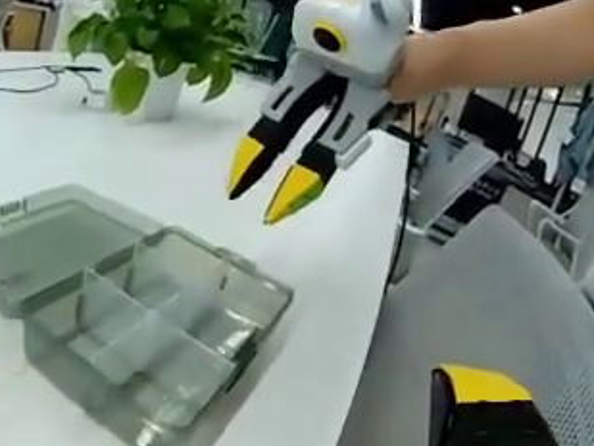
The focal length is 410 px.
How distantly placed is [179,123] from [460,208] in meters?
2.695

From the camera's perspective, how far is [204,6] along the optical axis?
0.626 m

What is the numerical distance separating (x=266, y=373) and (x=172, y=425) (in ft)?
0.403

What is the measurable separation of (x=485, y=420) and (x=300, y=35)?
0.886ft

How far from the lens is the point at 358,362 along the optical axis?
13.00 inches

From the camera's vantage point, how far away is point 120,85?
0.616 meters

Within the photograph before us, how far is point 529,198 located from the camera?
8.370 feet

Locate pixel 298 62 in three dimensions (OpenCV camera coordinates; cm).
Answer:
(0.5, -12.9, 31.2)

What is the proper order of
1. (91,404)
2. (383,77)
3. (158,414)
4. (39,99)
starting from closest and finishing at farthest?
(158,414), (91,404), (383,77), (39,99)

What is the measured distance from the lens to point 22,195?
0.342 metres

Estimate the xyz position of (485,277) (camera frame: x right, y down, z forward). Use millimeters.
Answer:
(171, 49, 333)

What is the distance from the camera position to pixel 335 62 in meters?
0.284

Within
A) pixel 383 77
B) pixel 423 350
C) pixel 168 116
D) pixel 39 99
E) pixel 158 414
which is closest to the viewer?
pixel 158 414

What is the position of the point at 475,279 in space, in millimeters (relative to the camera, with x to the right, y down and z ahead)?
(165, 52, 342)

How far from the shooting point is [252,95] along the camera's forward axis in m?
1.418

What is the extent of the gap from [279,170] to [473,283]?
1.522ft

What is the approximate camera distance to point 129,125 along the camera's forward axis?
653mm

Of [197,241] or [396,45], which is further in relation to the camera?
[197,241]

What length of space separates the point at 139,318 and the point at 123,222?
0.455 ft

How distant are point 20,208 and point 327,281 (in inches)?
12.28

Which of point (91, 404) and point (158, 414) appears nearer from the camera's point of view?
point (158, 414)

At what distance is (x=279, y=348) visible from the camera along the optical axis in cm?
31.0

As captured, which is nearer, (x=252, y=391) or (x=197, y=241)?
(x=252, y=391)
